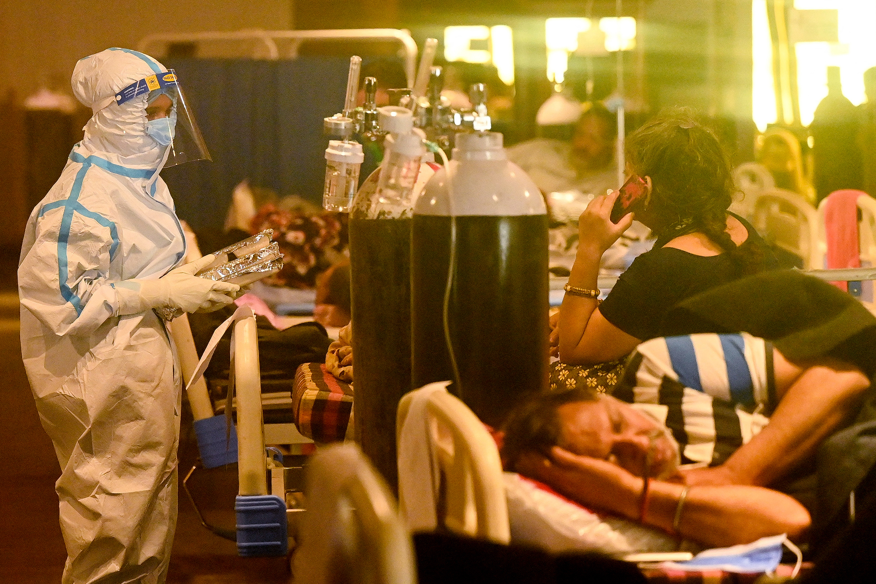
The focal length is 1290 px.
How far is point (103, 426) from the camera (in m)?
2.970
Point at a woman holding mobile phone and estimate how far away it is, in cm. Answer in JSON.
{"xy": [677, 256], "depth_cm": 254.2}
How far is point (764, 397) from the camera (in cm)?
214.8
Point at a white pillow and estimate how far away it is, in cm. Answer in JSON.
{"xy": [573, 524], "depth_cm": 197.3}
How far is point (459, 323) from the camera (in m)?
2.128
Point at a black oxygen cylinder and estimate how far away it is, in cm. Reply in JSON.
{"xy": [381, 313], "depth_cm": 236.9}
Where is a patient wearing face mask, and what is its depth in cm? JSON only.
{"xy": [620, 467], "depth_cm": 202.2}
